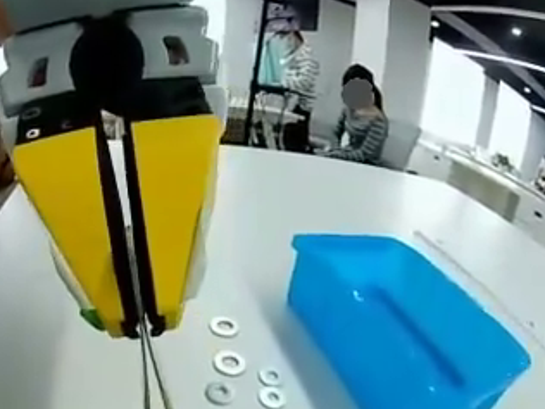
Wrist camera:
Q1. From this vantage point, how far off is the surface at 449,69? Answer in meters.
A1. About 4.86m.

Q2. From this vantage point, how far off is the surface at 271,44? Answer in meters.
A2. About 2.00m.

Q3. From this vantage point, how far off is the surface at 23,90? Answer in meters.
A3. About 0.09m.

